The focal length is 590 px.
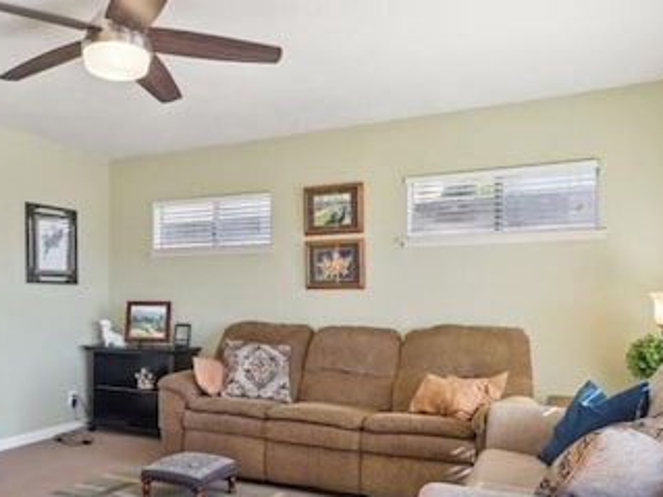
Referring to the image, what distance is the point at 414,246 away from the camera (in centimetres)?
467

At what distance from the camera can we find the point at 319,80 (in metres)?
3.90

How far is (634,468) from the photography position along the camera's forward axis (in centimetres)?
167

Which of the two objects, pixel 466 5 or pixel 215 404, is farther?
pixel 215 404

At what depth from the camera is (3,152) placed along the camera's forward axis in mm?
4546

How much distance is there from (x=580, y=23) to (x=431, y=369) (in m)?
2.23

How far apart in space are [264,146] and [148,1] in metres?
2.96

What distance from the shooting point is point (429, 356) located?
4306 mm

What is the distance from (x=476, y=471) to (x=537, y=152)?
8.36ft

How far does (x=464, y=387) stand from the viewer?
3855 mm

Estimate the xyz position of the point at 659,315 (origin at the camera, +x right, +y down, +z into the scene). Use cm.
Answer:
(179, 40, 360)

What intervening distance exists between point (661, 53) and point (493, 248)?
1.47 meters

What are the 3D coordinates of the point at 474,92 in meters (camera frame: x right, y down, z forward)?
(0.92, -1.02, 4.30)

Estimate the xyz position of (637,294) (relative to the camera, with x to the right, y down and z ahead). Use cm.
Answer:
(196, 33, 421)

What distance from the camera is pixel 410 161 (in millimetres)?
4753

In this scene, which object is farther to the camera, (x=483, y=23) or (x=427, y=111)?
(x=427, y=111)

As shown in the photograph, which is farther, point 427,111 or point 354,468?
point 427,111

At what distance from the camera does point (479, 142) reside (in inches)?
181

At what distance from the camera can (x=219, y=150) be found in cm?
535

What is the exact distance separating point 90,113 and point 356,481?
10.6ft

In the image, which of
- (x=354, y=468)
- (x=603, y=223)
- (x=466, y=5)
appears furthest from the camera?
(x=603, y=223)

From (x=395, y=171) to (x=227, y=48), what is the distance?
2.42 metres

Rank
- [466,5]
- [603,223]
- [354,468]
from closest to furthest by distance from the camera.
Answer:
1. [466,5]
2. [354,468]
3. [603,223]
